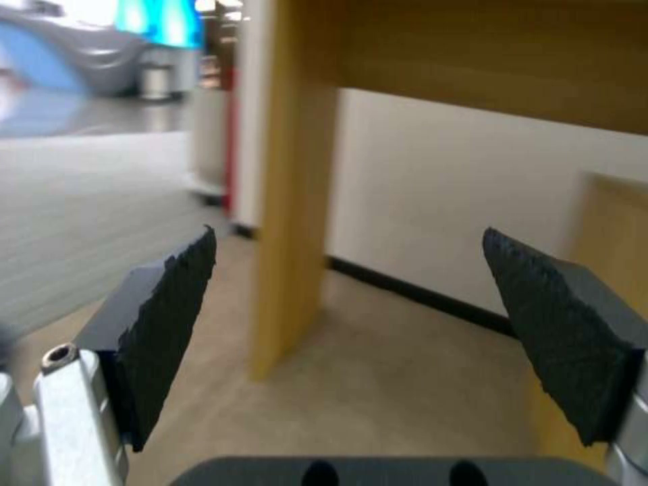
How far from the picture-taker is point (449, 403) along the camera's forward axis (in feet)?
2.665

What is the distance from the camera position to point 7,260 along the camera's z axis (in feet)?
3.494

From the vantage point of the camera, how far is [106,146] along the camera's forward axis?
257.2 cm

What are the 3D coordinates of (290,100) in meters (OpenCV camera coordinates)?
(-0.067, -0.219, 0.665)

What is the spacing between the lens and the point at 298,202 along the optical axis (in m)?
0.792

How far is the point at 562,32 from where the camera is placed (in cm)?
67.9

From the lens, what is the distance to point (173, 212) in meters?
1.620

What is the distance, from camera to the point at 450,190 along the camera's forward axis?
43.83 inches

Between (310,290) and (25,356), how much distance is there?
703mm

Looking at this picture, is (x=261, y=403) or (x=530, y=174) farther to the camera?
(x=530, y=174)

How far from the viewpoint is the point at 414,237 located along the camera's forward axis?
3.892 ft

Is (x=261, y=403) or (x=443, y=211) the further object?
(x=443, y=211)

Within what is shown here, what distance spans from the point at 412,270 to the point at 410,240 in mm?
85

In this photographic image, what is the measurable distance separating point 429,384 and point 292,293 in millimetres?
410

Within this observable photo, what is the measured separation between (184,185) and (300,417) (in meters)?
1.611

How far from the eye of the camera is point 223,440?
64.4cm

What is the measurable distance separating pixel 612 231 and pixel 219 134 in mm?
1573

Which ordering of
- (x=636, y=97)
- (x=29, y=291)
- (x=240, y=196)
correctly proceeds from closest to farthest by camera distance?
(x=636, y=97), (x=29, y=291), (x=240, y=196)

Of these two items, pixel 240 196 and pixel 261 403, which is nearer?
pixel 261 403

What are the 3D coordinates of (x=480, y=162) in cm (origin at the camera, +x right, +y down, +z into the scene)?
(52.0, -20.0, 106.2)

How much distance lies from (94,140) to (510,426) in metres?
3.205

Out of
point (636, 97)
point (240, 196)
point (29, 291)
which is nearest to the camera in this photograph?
point (636, 97)

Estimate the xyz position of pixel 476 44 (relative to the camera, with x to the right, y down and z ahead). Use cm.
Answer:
(35.8, -34.9, 74.8)
